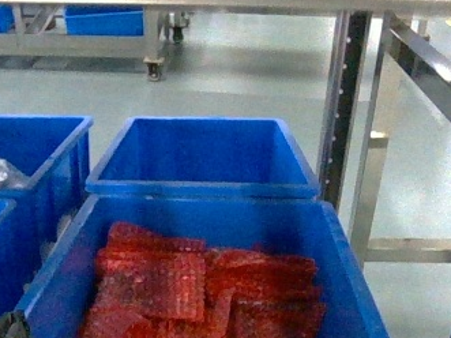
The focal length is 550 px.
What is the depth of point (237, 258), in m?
0.714
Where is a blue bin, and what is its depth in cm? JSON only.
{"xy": [168, 157], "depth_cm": 124.1}
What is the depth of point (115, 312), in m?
0.641
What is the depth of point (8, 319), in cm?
9.4
